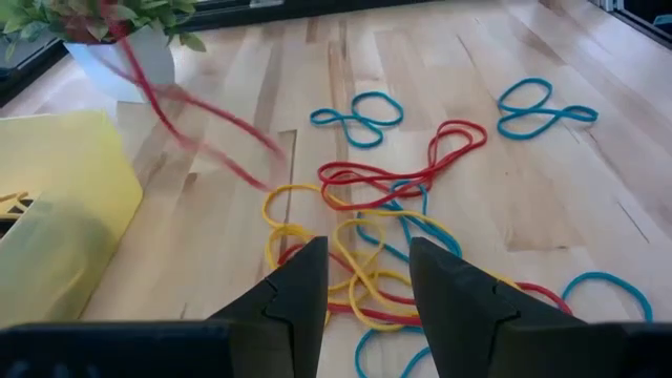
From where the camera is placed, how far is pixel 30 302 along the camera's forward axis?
164 millimetres

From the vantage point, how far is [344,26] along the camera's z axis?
1.468 ft

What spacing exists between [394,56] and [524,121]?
0.16m

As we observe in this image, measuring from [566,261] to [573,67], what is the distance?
22.8 cm

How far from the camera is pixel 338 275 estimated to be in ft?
0.64

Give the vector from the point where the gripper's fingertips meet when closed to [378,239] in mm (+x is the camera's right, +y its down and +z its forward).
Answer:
(14, 10, 98)

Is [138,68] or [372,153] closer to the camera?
[372,153]

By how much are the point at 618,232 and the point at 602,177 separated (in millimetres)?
46

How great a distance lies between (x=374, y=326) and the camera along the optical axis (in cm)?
17.0

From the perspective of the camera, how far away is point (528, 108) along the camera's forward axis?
28.1cm

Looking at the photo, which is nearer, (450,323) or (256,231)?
(450,323)

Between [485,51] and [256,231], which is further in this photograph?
[485,51]

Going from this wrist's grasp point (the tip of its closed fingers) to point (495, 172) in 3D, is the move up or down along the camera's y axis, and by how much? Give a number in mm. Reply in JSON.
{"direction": "up", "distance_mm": 33}

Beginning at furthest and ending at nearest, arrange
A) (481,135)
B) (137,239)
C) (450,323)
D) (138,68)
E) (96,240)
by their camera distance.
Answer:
(138,68) > (481,135) > (137,239) > (96,240) > (450,323)

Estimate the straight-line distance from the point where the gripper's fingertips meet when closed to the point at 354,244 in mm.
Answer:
99

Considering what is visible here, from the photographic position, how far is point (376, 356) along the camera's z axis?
162 mm

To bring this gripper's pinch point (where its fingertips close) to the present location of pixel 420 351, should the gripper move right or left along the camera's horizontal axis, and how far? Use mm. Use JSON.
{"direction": "right", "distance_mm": 29}

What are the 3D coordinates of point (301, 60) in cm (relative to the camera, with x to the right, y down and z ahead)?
(-4.3, -15.3, 39.5)

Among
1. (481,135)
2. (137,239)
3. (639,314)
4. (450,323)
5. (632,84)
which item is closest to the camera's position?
(450,323)

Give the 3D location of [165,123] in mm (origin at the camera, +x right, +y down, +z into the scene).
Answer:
(-171, -67, 332)

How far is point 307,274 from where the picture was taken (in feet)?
0.25

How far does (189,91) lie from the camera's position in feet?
1.22

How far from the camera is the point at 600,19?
0.38m

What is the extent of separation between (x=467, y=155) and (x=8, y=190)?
367mm

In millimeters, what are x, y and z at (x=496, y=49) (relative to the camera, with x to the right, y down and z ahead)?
(168, -152, 361)

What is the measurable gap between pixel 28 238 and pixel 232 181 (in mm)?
124

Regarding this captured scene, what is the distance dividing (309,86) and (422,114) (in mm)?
124
